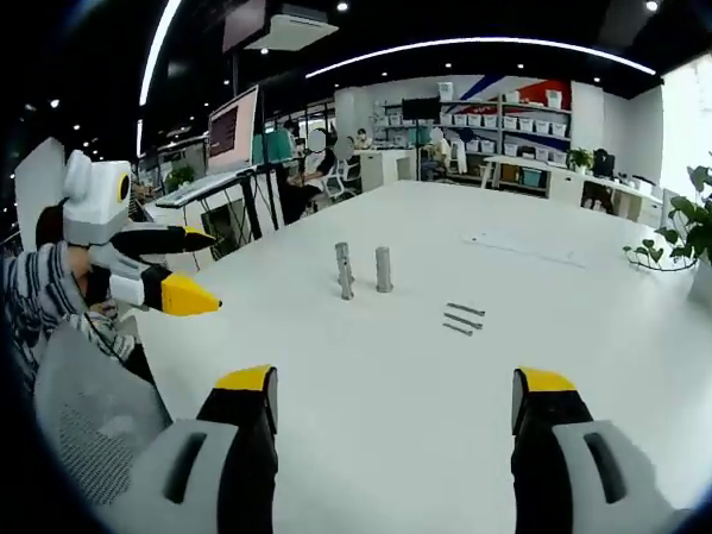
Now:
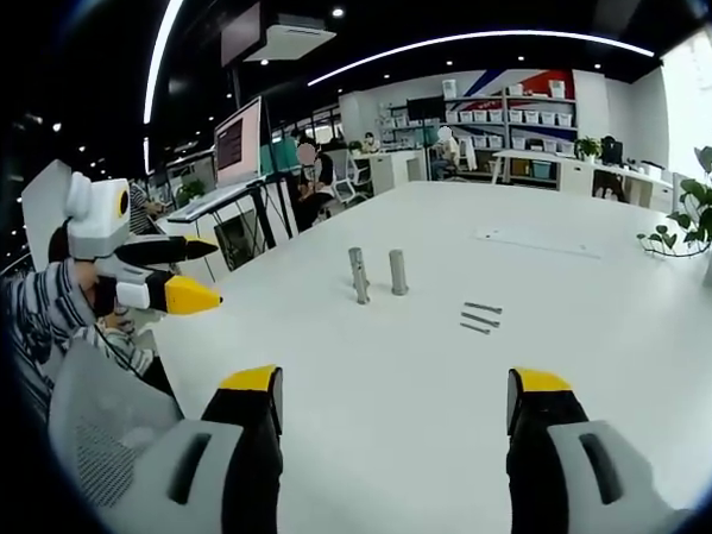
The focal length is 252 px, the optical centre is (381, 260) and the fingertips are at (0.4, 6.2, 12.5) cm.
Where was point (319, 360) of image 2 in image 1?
[306, 357]
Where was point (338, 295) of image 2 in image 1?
[323, 291]
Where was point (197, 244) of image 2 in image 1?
[196, 236]
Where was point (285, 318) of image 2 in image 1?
[272, 311]
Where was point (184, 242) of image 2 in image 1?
[183, 233]
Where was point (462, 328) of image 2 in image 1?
[445, 328]
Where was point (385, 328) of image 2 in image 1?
[370, 326]
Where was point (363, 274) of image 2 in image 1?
[348, 269]
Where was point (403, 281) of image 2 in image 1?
[388, 278]
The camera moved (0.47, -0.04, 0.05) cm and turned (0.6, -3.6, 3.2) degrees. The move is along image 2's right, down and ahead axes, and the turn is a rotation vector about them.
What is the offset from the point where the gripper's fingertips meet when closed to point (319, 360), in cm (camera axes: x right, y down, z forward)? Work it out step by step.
In image 1: (306, 357)
Lens distortion: small
Without the rotation = (306, 357) rotated by (-0.6, 3.6, -3.2) degrees = (328, 362)
Shift in x = 328 - 319 = 9 px, too small to triangulate
Depth ~ 26.6 cm
Right of the camera ~ -7.1 cm
Down from the camera ~ 11.5 cm
Offset = (right, down, depth) - fingertips = (-7.1, 11.5, 26.6) - (0.4, 6.2, 12.5) = (-7.5, 5.3, 14.1) cm
Between the fingers? no
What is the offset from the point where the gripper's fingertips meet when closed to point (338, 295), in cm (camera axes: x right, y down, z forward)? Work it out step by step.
In image 1: (323, 291)
Lens distortion: small
Without the rotation = (323, 291) rotated by (-0.6, 3.6, -3.2) degrees = (341, 296)
Shift in x = 341 - 338 = 3 px, too small to triangulate
Depth ~ 38.4 cm
Right of the camera ~ -6.7 cm
Down from the camera ~ 5.5 cm
Offset = (right, down, depth) - fingertips = (-6.7, 5.5, 38.4) - (0.4, 6.2, 12.5) = (-7.1, -0.7, 25.9) cm
Between the fingers? no
